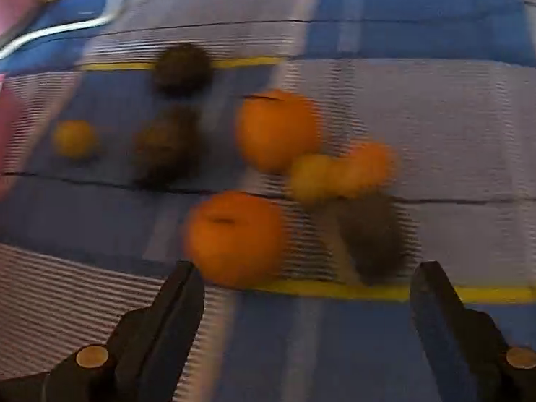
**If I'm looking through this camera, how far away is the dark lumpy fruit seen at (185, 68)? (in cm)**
About 27.0 cm.

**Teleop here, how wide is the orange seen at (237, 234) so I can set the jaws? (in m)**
About 0.040 m.

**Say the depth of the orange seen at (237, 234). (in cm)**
About 16.4 cm.

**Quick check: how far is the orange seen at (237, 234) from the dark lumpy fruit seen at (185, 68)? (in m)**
About 0.143 m.

